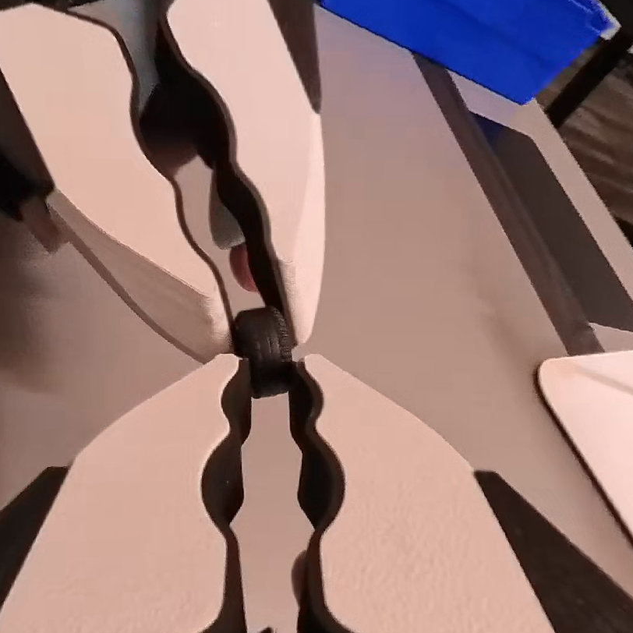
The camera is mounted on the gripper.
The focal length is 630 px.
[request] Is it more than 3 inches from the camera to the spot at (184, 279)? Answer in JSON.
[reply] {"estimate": true}
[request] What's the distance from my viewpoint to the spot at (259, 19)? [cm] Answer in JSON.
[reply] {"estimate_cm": 16.1}
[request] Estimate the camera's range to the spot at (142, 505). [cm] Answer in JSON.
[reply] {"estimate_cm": 8.3}
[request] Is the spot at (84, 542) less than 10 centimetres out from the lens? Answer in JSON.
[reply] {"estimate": true}
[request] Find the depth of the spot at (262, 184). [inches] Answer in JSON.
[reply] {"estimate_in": 5.9}
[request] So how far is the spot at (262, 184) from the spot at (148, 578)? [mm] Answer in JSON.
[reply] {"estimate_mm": 99}
